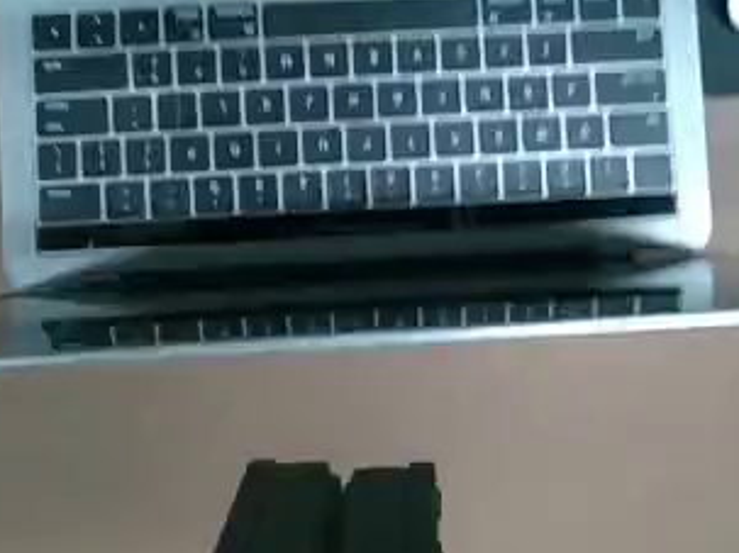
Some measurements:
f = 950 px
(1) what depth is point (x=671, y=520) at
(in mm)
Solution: 563
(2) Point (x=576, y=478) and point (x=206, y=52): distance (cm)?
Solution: 32.4
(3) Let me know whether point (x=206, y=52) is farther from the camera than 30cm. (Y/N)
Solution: Y
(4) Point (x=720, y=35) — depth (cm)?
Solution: 45.5
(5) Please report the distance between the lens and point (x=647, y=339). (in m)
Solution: 0.520
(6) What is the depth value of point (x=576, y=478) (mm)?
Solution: 553
